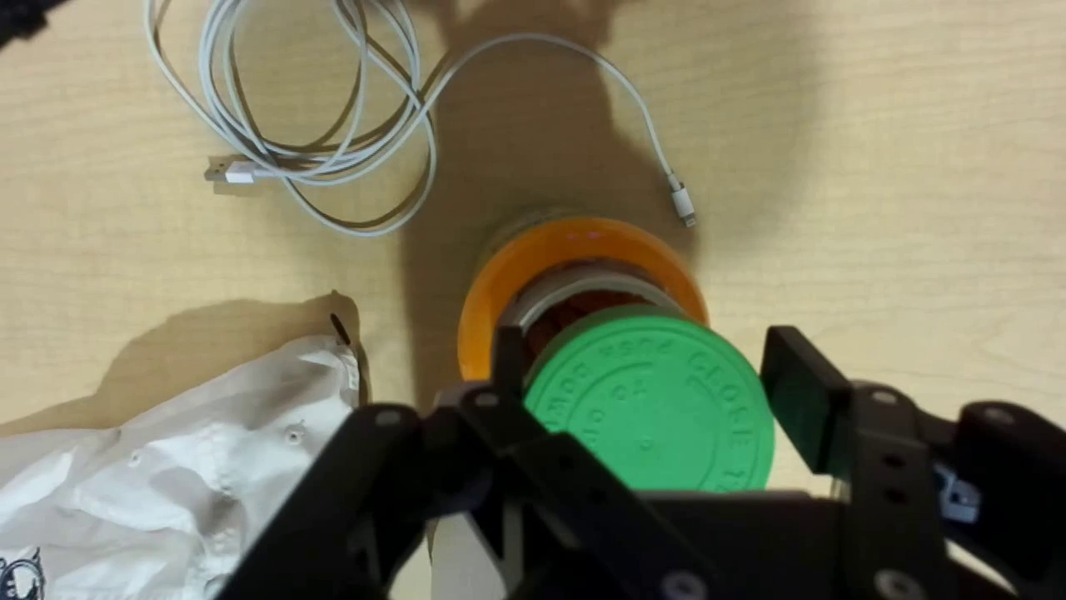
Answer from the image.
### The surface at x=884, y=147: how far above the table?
Its height is 0.000 metres.

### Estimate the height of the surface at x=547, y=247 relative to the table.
Its height is 0.123 metres.

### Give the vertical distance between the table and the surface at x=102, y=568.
It's 0.080 metres up.

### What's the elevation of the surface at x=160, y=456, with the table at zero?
It's 0.077 metres up.

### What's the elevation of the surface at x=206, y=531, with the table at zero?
Its height is 0.094 metres.

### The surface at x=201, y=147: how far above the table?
It's 0.000 metres up.

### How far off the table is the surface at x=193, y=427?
It's 0.072 metres up.

